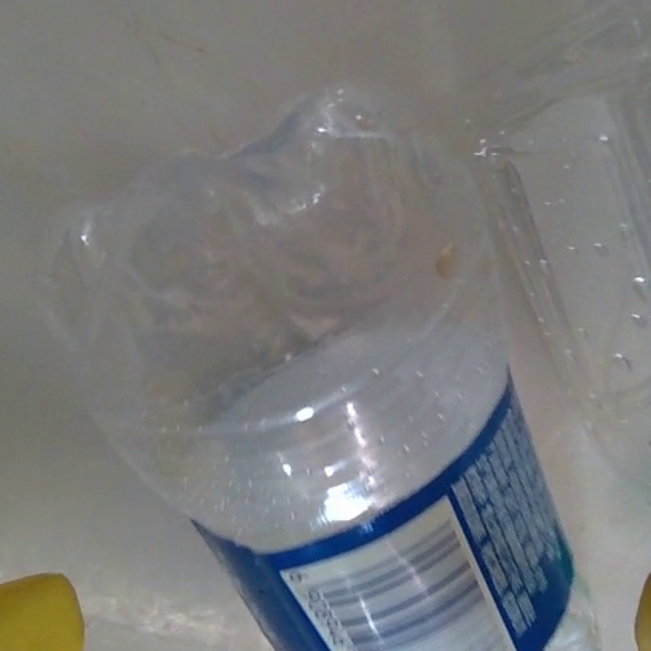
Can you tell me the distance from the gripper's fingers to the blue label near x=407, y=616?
1.1 cm
